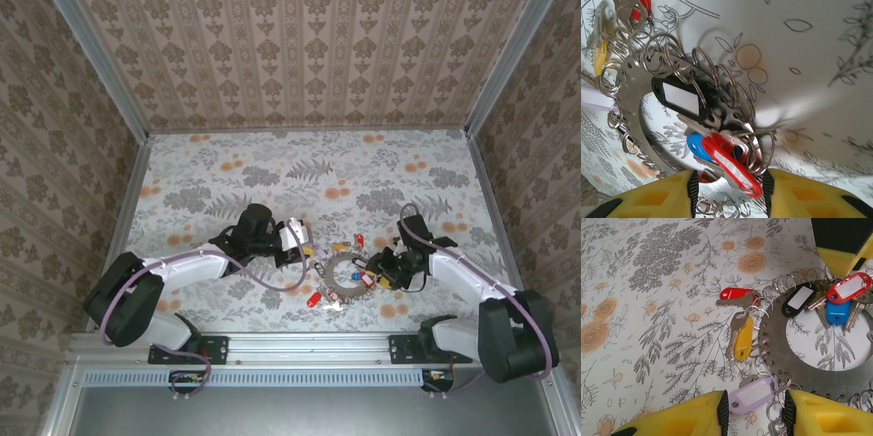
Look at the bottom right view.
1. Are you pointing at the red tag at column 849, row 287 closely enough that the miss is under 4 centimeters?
No
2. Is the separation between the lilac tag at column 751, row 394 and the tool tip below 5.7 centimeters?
No
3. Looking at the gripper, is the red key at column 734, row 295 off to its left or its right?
left
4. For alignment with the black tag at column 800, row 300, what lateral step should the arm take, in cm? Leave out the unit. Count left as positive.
-4.9
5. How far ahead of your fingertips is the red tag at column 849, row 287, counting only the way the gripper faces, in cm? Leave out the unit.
15.9
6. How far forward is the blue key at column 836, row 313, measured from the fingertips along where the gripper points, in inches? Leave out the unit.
5.5
